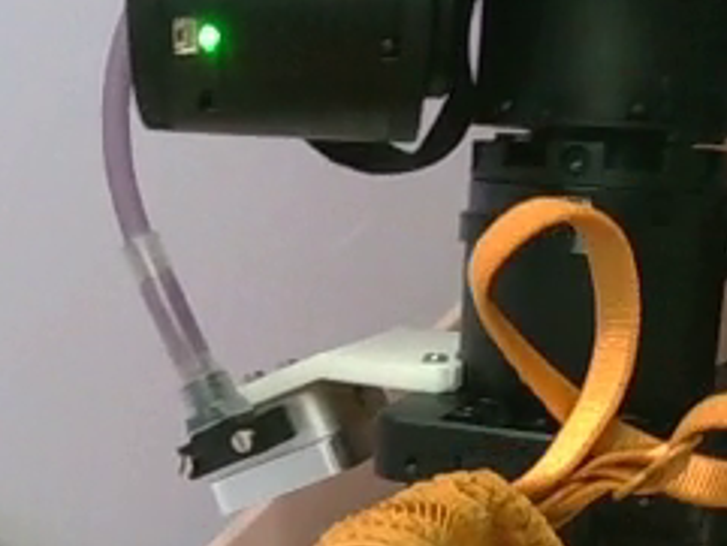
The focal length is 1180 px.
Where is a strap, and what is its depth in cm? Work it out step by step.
Pixel: (598, 460)
Endpoints: (475, 257), (710, 508)
Size in pixels = √((710 − 475)² + (508 − 257)²) = 344 px
Real size ≈ 6.6 cm
Depth = focal length × real size ÷ size in pixels = 1180 × 6.6 ÷ 344 = 22.6 cm
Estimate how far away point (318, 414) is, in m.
0.27
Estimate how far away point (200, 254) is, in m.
0.67
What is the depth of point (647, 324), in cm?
23.5
